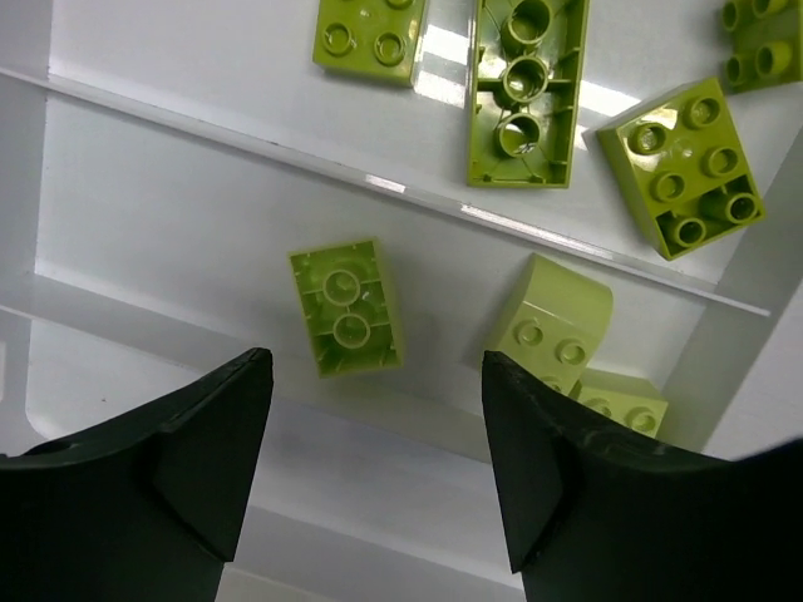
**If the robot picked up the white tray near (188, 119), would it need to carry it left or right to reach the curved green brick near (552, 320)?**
right

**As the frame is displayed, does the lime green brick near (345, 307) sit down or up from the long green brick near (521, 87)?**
down

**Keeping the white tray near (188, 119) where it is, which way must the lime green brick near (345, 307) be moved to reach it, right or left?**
left

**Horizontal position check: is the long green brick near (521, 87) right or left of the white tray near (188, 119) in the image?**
right

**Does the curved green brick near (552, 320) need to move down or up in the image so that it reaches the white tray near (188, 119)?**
up

